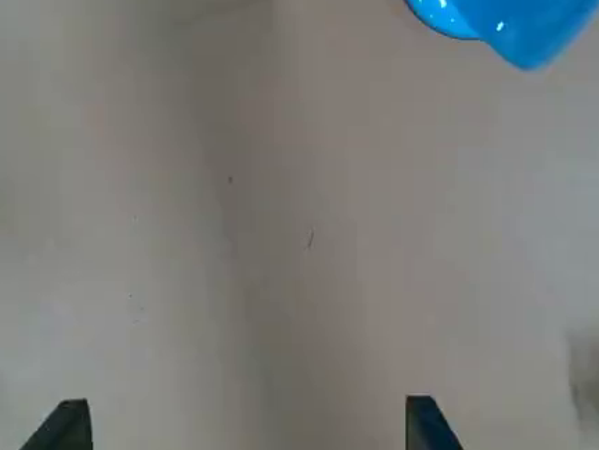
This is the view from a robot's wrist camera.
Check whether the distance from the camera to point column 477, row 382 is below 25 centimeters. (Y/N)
N.
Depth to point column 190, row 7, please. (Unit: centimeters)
51.4 centimeters.
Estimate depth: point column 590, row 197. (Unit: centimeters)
52.1 centimeters.
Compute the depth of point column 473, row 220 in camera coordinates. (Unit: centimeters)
52.8 centimeters.
